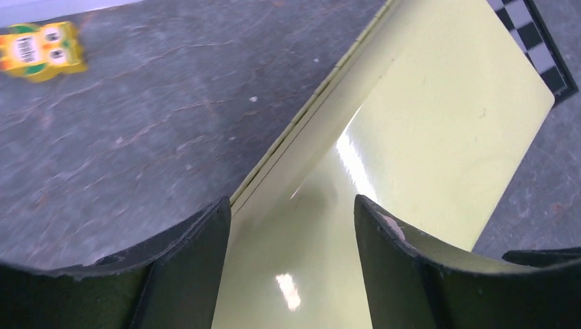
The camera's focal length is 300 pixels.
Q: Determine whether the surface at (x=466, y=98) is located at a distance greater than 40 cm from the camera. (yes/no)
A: No.
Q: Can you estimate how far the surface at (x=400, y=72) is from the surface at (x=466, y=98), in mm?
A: 55
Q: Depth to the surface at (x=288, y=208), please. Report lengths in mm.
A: 156
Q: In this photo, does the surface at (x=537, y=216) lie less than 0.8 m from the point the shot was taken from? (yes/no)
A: Yes.
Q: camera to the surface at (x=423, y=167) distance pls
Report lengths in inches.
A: 7.2
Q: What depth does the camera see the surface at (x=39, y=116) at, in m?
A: 0.312
